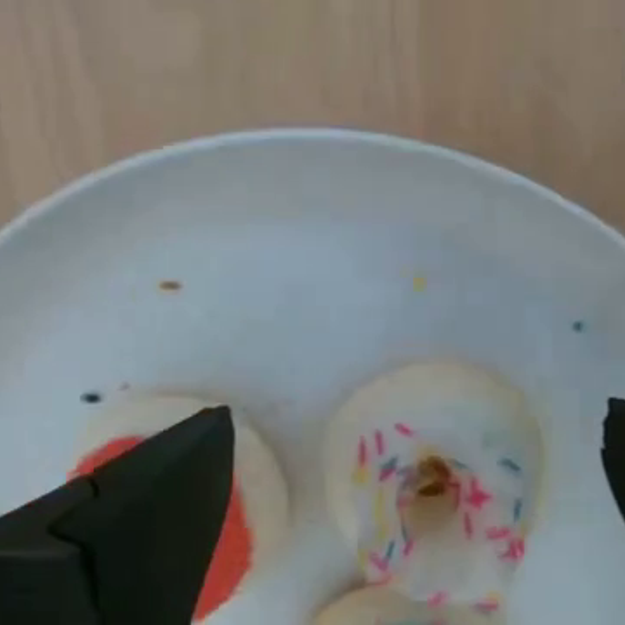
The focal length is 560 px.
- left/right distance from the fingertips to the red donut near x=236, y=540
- left by 3.7 cm
